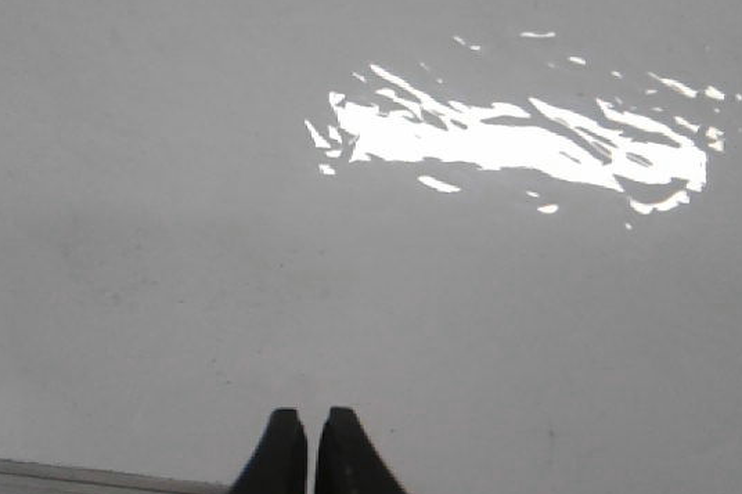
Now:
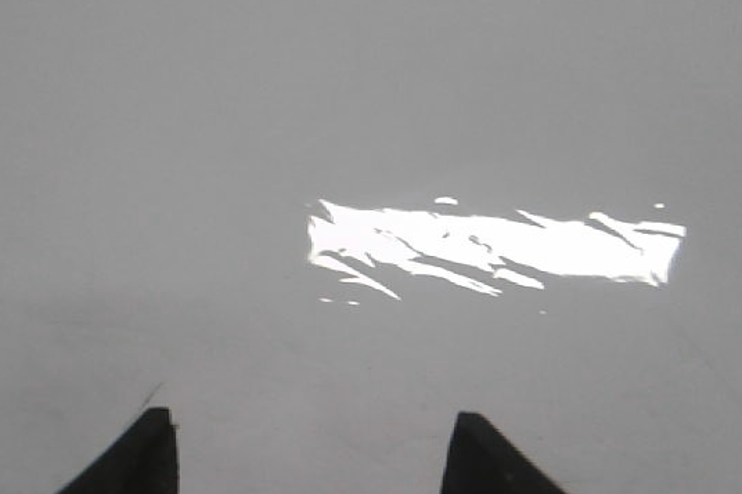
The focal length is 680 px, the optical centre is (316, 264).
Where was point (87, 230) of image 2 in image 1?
out of view
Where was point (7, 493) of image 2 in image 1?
[49, 36]
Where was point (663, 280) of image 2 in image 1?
out of view
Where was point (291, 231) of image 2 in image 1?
out of view
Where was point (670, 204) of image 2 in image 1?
out of view
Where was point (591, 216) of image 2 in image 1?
out of view
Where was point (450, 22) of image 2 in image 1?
out of view
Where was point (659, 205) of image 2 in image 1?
out of view
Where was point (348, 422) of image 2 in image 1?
[444, 1]
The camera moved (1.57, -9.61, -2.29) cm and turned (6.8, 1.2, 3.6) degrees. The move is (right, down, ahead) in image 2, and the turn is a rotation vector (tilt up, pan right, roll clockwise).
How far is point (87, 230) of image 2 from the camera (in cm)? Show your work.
Match in image 1: out of view, so can't triangulate
Depth by eye ≈ 21.8 cm
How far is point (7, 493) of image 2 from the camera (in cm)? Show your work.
Match in image 1: (49, 36)
Lens distortion: small
Corrected for the turn = (49, 36) rotated by (-6.8, -1.2, -3.6) degrees = (30, 138)
Shift in y = 138 - 493 = -355 px
Pixels from centre = 138 - 264 = -126 px
Depth = (focal length × move down - pixels from centre × move ahead) / shift = (680 × (-9.61) - (-126) × (-2.29)) / (-355) = (-6534.8 - 288.54) / (-355) = -6823.34 / (-355) = 19.2 cm
